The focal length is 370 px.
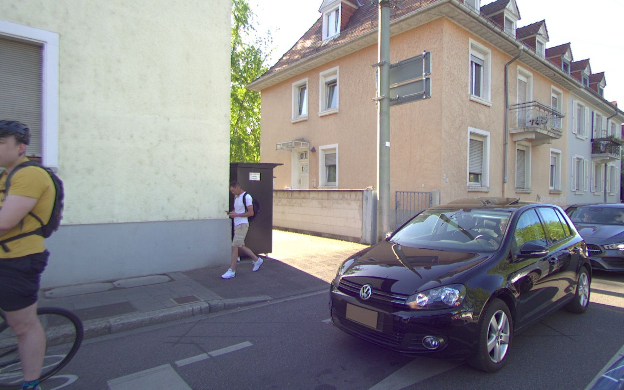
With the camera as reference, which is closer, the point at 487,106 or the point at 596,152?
the point at 487,106

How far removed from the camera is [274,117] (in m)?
20.0

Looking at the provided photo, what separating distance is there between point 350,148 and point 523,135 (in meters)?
7.35

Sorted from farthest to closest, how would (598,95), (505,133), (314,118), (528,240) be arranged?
(598,95)
(314,118)
(505,133)
(528,240)

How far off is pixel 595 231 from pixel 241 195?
6.96m

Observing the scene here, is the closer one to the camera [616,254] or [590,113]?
[616,254]

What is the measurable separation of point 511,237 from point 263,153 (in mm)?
17461

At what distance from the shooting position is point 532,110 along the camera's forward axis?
16654mm

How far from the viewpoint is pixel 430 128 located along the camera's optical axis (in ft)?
40.5

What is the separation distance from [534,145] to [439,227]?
1471 cm

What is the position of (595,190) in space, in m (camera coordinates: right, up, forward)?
(18.45, 0.28, 23.27)

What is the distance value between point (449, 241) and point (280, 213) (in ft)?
28.7

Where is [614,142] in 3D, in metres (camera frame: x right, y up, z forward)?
(19.08, 3.16, 22.56)

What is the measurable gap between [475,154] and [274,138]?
34.5ft

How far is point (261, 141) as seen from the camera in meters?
21.0

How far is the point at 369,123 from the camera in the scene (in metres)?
14.6

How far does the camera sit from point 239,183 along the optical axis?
21.2ft

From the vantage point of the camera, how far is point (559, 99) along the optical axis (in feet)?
63.5

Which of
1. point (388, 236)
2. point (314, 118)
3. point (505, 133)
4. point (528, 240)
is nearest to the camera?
point (528, 240)

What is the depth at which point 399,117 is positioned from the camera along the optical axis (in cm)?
1338

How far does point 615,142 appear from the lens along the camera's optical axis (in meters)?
22.6

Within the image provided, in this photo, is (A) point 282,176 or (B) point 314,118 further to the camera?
(A) point 282,176

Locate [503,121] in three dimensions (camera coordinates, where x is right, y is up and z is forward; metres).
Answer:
(7.80, 2.90, 14.71)
